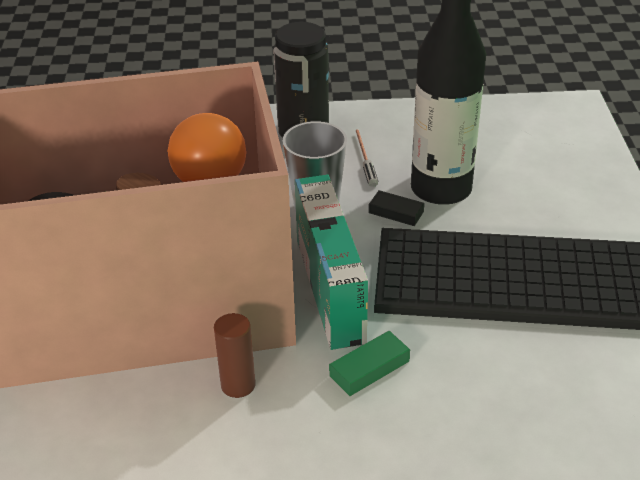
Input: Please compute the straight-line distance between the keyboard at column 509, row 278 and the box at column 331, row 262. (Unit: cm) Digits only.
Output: 21
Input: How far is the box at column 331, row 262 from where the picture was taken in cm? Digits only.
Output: 98
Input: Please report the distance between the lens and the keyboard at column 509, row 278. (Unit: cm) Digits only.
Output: 107
